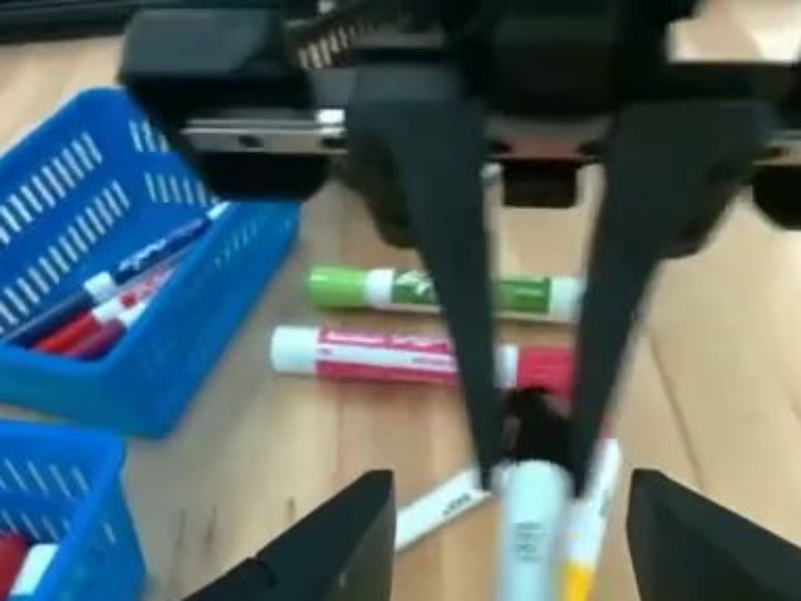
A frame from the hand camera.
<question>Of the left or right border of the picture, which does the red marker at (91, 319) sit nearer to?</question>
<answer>left</answer>
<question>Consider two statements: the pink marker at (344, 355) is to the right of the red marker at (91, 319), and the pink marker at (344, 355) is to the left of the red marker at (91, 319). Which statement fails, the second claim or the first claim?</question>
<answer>the second claim</answer>
